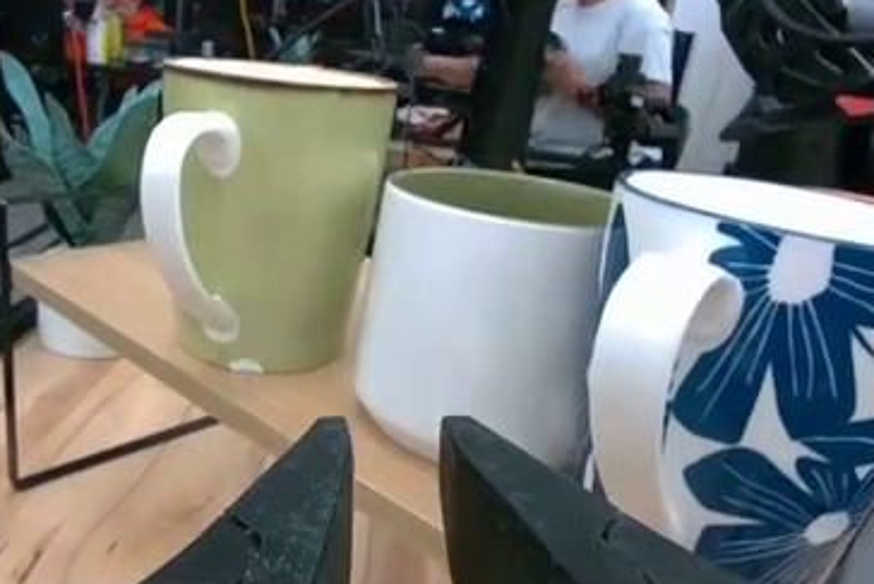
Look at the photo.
sideways move to the mugs at (483, 311) (mm; positive means right) ... 38
the mugs at (483, 311) depth along approach from the jaw tips (mm) ... 128
